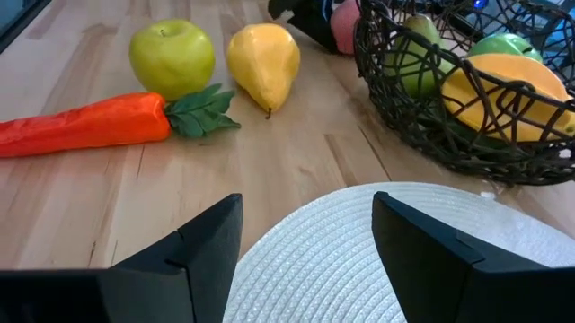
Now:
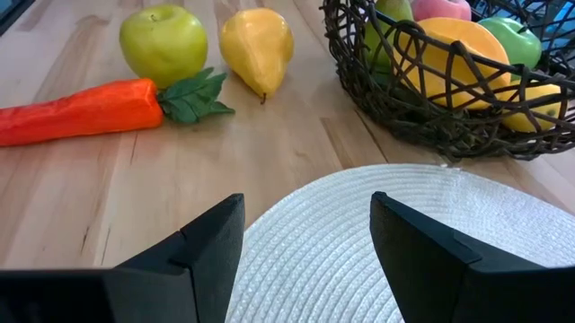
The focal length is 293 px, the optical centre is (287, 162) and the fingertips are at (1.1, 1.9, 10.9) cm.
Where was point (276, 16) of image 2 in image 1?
[283, 33]
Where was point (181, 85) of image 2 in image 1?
[189, 100]
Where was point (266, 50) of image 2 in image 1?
[272, 66]
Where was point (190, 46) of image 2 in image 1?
[198, 60]
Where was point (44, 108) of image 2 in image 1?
[54, 120]
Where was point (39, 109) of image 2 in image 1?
[49, 121]
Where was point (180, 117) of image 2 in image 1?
[187, 132]
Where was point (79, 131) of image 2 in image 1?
[87, 143]
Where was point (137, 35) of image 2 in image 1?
[146, 49]
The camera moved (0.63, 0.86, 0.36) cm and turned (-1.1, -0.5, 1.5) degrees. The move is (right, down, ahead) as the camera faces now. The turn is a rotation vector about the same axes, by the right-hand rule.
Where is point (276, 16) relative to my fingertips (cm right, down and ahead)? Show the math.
Same point in image 1: (283, 33)
Lens distortion: small
Without the rotation = (283, 33) rotated by (1.1, 0.5, -1.5) degrees = (282, 26)
Parallax in y = 26 - 16 = 10 px
Pixels from centre = 26 - 162 = -136 px
Depth = (focal length * move down - pixels from centre * move ahead) / parallax = (293 * 0.86 - (-136) * 0.36) / 10 = (251.98 - (-48.96)) / 10 = 300.94 / 10 = 30.1 cm
Right of the camera: about -1.2 cm
Down from the camera: about -15.2 cm
Offset = (right, down, depth) - fingertips = (-1.2, -15.2, 30.1) - (1.1, 1.9, 10.9) = (-2.3, -17.1, 19.2) cm
If I closed now, would that point be between the fingertips? no
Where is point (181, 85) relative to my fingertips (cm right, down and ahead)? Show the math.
Same point in image 1: (189, 100)
Lens distortion: small
Without the rotation = (189, 100) rotated by (1.1, 0.5, -1.5) degrees = (190, 97)
Parallax in y = 97 - 85 = 12 px
Pixels from centre = 97 - 162 = -65 px
Depth = (focal length * move down - pixels from centre * move ahead) / parallax = (293 * 0.86 - (-65) * 0.36) / 12 = (251.98 - (-23.4)) / 12 = 275.38 / 12 = 22.9 cm
Right of the camera = (x - centre x) * depth / focal length = (181 - 287) * 22.9 / 293 = -8.3 cm
Down from the camera = (y - centre y) * depth / focal length = (85 - 162) * 22.9 / 293 = -6.0 cm
Offset = (right, down, depth) - fingertips = (-8.3, -6.0, 22.9) - (1.1, 1.9, 10.9) = (-9.4, -7.9, 12.0) cm
If I closed now, would that point be between the fingertips? no
